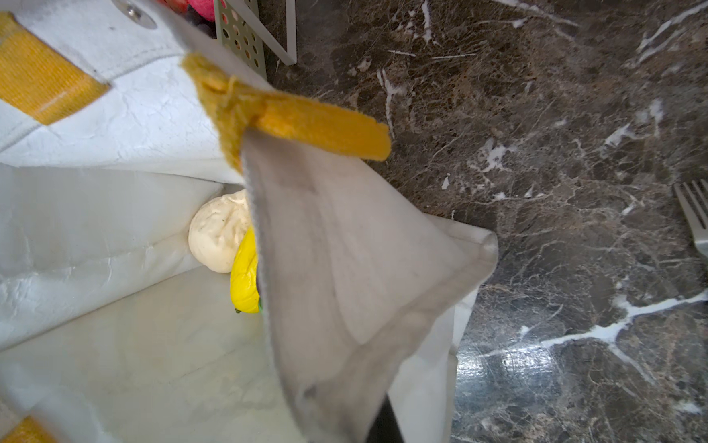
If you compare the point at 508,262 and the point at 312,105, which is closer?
the point at 312,105

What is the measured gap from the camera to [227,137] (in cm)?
6.7

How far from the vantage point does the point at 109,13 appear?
0.265 ft

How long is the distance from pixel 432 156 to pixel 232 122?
0.229 meters

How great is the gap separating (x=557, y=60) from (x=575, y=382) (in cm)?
25.7

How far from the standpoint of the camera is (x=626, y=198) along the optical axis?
0.214m

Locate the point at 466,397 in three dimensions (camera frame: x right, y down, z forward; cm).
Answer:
(10.5, 15.4, 25.0)

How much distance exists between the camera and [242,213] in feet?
0.897

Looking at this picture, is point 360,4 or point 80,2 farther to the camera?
point 360,4

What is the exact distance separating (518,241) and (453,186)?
2.87 inches

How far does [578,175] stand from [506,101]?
8.5 centimetres

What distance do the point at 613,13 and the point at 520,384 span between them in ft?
0.994

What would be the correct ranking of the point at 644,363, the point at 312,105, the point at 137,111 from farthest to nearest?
1. the point at 644,363
2. the point at 137,111
3. the point at 312,105

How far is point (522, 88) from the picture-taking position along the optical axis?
241 millimetres

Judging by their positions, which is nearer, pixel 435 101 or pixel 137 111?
pixel 137 111

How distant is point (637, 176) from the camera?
21.2 centimetres

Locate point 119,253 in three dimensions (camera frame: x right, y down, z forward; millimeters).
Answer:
(-194, 24, 224)

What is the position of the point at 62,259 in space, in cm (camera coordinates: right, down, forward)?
(-20.3, 2.5, 19.0)

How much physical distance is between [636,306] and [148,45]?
33.7 centimetres

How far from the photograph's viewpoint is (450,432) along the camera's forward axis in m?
0.252

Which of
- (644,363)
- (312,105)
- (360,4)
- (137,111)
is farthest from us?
(360,4)

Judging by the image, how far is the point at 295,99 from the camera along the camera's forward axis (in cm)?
6.9

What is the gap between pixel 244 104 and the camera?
65 millimetres
